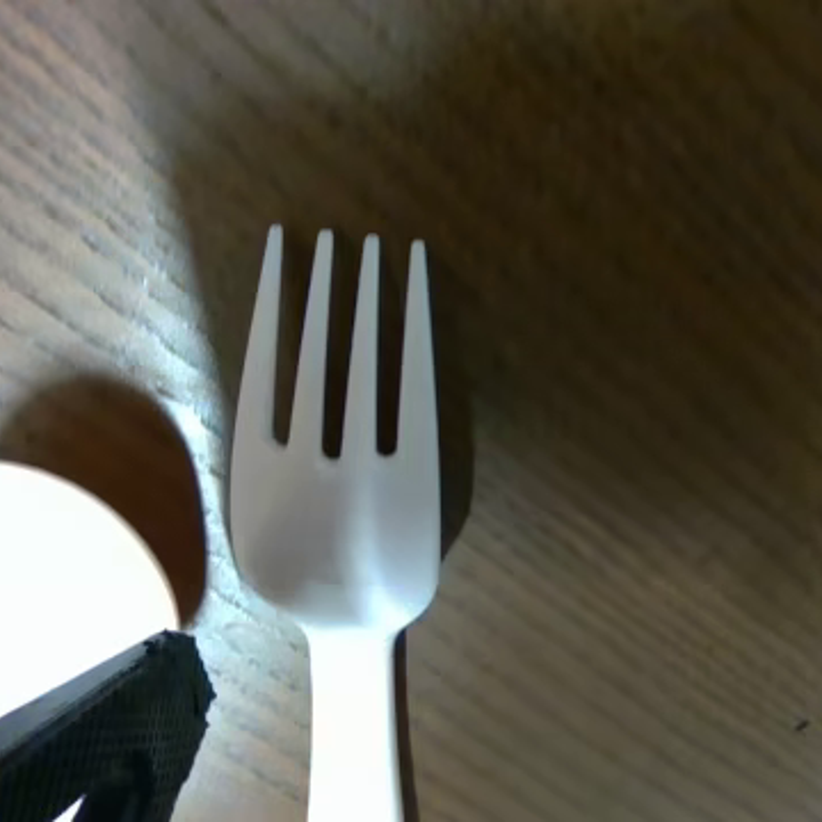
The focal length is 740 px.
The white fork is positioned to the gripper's left.
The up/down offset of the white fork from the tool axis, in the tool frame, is 0.022m up.
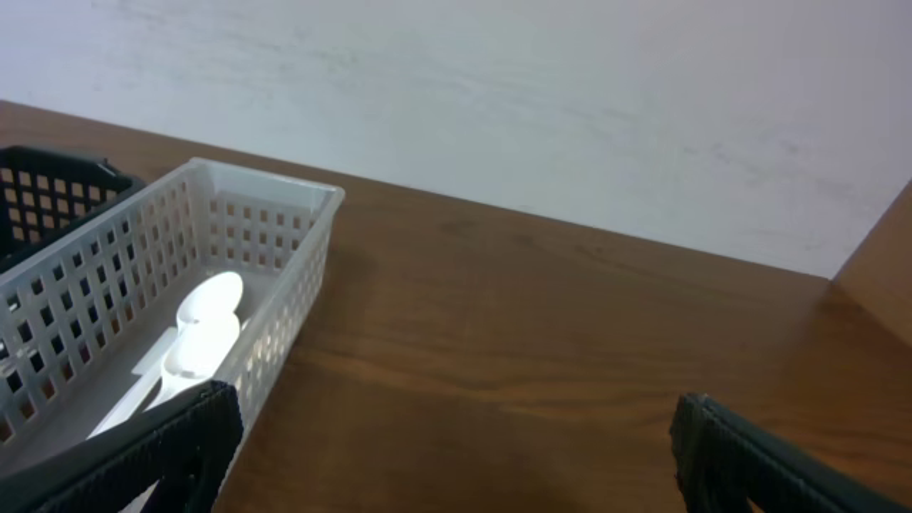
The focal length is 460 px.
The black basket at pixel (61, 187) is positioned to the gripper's left.
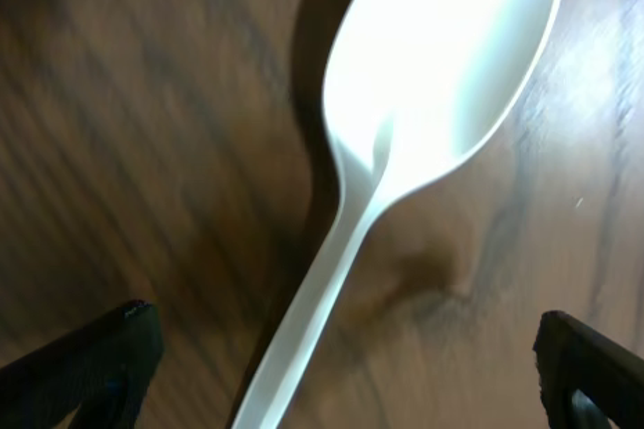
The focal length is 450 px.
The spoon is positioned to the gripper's right.
